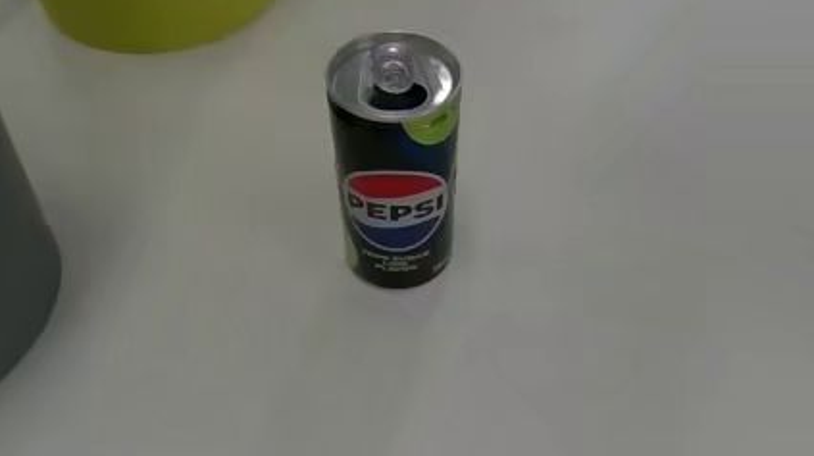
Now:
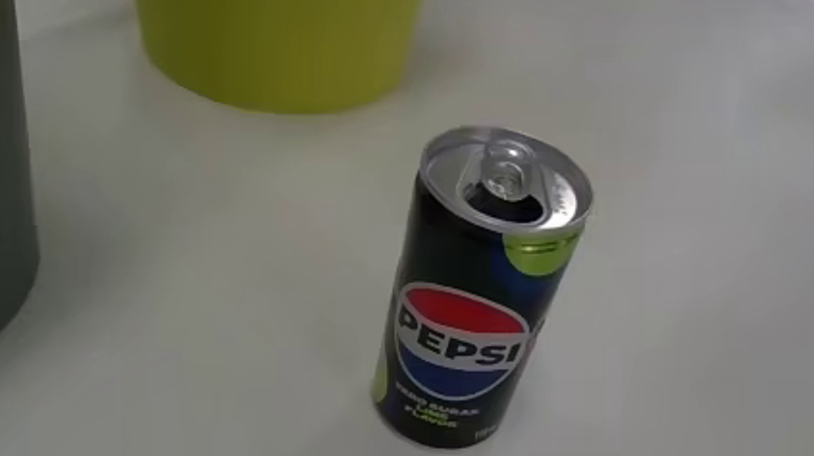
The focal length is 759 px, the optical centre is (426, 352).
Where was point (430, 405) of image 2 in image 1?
[392, 258]
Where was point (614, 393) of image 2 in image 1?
[533, 204]
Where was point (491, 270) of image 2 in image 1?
[402, 150]
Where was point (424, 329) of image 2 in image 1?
[369, 206]
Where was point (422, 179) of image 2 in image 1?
[331, 97]
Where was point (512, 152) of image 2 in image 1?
[393, 50]
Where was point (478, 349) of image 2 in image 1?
[412, 207]
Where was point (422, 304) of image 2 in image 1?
[362, 188]
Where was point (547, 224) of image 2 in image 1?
[433, 102]
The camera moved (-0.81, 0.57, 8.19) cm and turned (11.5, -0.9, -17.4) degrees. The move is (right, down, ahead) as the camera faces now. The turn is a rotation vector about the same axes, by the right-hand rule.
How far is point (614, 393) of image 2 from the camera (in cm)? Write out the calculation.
In image 1: (533, 204)
Lens distortion: small
Corrected for the turn = (533, 204) rotated by (-11.5, 0.9, 17.4) degrees = (560, 396)
Shift in x = 560 - 614 = -54 px
Pixels from centre = 560 - 426 = 134 px
Depth = (focal length * move right - pixels from centre * move ahead) / shift = (759 * (-0.81) - 134 * 8.19) / (-54) = (-614.79 - 1097.46) / (-54) = -1712.25 / (-54) = 31.7 cm
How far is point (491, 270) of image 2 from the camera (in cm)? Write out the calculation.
In image 1: (402, 150)
Lens distortion: small
Corrected for the turn = (402, 150) rotated by (-11.5, 0.9, 17.4) degrees = (451, 308)
Shift in x = 451 - 491 = -40 px
Pixels from centre = 451 - 426 = 25 px
Depth = (focal length * move right - pixels from centre * move ahead) / shift = (759 * (-0.81) - 25 * 8.19) / (-40) = (-614.79 - 204.75) / (-40) = -819.54 / (-40) = 20.5 cm
